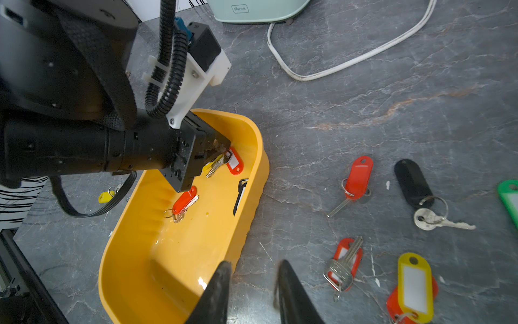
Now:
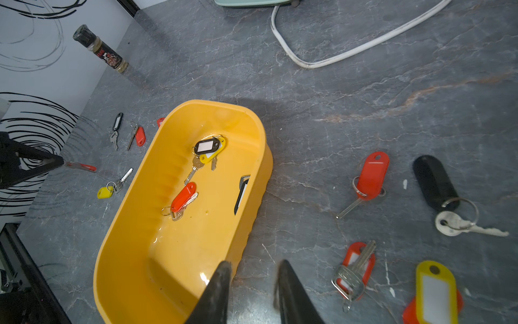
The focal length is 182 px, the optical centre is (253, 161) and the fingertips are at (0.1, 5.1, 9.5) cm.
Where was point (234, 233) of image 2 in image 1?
[233, 233]
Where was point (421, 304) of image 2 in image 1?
[402, 292]
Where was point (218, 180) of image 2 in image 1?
[218, 183]
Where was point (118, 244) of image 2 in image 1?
[121, 246]
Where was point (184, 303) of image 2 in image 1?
[185, 301]
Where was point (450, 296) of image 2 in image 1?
[427, 283]
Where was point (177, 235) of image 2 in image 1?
[179, 236]
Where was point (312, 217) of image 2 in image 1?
[305, 217]
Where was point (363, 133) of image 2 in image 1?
[350, 140]
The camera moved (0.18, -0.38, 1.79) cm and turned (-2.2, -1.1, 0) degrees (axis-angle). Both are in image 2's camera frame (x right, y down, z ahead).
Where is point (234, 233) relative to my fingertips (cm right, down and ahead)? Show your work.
In image 1: (233, 233)
Lens distortion: small
Without the rotation = (233, 233) rotated by (2.2, 1.1, 0) degrees = (237, 225)
Shift in y = 225 - 233 = -8 px, too small to triangulate
Estimated depth ≈ 15.9 cm
Right of the camera ≈ -1.7 cm
Down from the camera ≈ 5.9 cm
From the fingertips = (right, down, depth) - fingertips = (-1.7, 5.9, 15.9) - (0.1, 5.1, 9.5) = (-1.8, 0.8, 6.4) cm
Would closing now pinch that exact spot? no
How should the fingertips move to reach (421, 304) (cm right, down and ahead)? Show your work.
In image 1: (402, 292)
Lens distortion: small
Without the rotation = (402, 292) rotated by (2.2, 1.1, 0) degrees = (404, 284)
Shift in y = 284 - 304 = -20 px
Pixels from centre = 284 - 161 = 123 px
Depth = (focal length * move down - pixels from centre * move ahead) / shift = (182 * (-0.38) - 123 * 1.79) / (-20) = (-69.16 - 220.17) / (-20) = -289.33 / (-20) = 14.5 cm
Right of the camera ≈ 13.4 cm
Down from the camera ≈ 10.7 cm
From the fingertips = (right, down, depth) - fingertips = (13.4, 10.7, 14.5) - (0.1, 5.1, 9.5) = (13.3, 5.6, 5.0) cm
Would closing now pinch that exact spot? no
